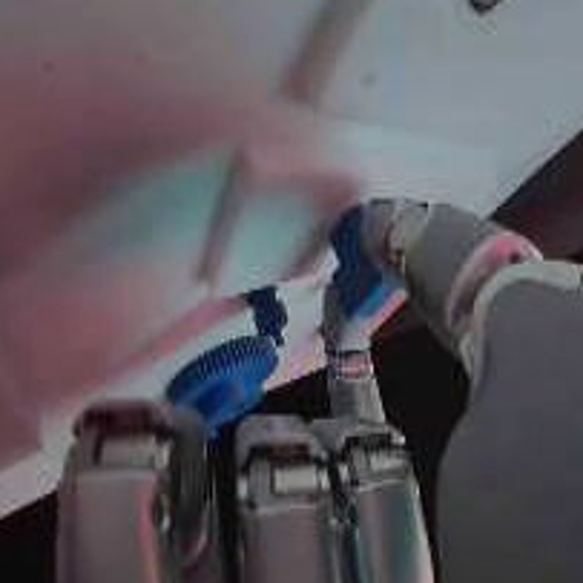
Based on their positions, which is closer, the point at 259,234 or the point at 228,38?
the point at 228,38

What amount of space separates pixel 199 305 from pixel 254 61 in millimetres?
92

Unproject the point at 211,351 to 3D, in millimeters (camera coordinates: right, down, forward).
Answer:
(-39, 22, 190)

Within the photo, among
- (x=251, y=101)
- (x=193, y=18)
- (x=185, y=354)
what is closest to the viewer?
(x=193, y=18)

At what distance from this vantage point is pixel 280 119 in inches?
3.73

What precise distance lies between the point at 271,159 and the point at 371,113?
1.07 inches

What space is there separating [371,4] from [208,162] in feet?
0.155

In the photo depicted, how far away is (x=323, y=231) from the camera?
14.3 cm

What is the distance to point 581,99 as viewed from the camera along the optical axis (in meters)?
0.128

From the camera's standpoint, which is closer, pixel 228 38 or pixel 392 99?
pixel 228 38

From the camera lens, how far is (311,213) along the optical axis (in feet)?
0.431

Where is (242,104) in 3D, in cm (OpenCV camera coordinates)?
(-1.2, -3.3, 8.7)

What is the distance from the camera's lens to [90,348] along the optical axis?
13.8 centimetres

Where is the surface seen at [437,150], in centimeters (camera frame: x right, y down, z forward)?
(4.8, -4.1, 12.8)

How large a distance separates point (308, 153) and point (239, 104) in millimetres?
27

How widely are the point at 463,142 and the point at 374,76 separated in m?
0.059

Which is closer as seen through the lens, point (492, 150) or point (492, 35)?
point (492, 35)

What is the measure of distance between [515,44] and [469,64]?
1.5 cm

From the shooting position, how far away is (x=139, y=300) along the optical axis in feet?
0.430

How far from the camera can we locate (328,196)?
12.8cm

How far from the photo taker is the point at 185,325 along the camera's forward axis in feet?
0.534

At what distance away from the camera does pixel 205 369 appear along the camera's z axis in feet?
0.616

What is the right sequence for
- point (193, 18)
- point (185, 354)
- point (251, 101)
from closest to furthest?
point (193, 18) < point (251, 101) < point (185, 354)
